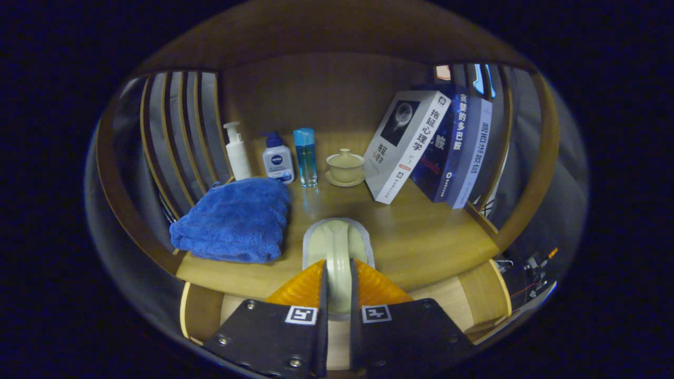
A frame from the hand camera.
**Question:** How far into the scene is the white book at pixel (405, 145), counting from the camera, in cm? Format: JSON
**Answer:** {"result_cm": 25.4}

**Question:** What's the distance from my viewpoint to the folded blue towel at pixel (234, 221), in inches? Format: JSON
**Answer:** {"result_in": 7.5}

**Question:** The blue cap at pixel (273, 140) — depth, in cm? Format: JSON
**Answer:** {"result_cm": 31.8}

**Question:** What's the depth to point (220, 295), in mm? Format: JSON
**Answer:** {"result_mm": 219}

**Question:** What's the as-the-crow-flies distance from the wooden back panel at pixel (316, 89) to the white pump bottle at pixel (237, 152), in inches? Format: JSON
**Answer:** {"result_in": 9.4}

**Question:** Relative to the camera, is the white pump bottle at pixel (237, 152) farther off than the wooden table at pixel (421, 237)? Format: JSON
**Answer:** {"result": true}

